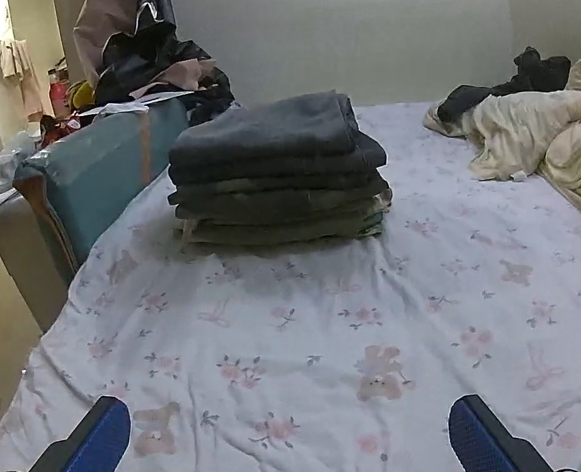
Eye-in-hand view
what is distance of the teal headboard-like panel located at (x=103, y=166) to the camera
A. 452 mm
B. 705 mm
B
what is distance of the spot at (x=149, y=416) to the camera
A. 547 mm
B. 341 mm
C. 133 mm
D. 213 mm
B
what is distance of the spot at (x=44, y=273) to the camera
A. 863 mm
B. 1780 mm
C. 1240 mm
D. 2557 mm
A
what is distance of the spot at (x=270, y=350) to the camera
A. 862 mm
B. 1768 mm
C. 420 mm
C
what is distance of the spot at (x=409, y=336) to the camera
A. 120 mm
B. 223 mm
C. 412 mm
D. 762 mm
C
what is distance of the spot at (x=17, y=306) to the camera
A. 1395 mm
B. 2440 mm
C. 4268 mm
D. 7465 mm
A
